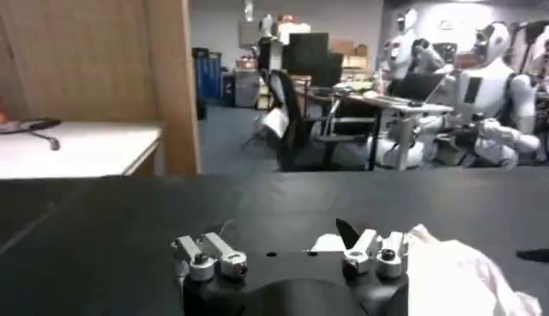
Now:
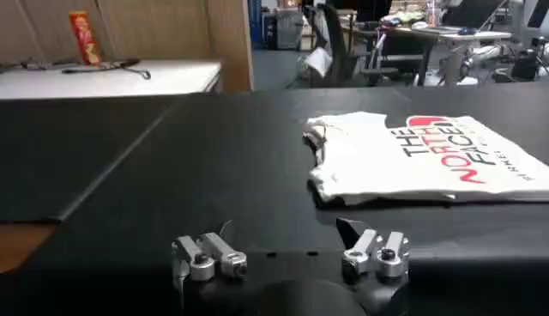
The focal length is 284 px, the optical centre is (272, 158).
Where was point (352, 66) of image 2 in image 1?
[308, 130]
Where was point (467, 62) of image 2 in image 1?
[415, 130]
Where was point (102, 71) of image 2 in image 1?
[2, 135]
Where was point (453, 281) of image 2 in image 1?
out of view
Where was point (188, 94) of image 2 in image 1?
[99, 178]
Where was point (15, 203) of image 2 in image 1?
out of view
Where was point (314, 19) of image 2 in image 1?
[270, 82]
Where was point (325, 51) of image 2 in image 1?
[282, 112]
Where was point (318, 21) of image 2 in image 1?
[274, 84]
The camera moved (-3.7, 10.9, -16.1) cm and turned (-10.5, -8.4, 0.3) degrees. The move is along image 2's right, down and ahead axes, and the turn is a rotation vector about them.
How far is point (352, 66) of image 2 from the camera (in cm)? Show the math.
In image 1: (308, 130)
Lens distortion: small
With the camera's turn undone = (308, 130) rotated by (10.5, 8.4, -0.3) degrees = (353, 74)
Disparity in y = 74 − 66 = 8 px, too small to triangulate
Depth by eye ≈ 174.8 cm
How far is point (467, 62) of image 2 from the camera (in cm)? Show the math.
In image 1: (415, 130)
Lens distortion: small
With the camera's turn undone = (415, 130) rotated by (10.5, 8.4, -0.3) degrees = (479, 69)
Disparity in x = 479 − 467 = 12 px
Pixels from centre = 479 − 272 = 207 px
Depth = (focal length × move right − pixels from centre × move ahead) ÷ disparity = (284 × (-3.7) − 207 × (-16.1)) ÷ 12 = (-1050.8 − (-3332.7)) ÷ 12 = 2281.9 ÷ 12 = 190.2 cm
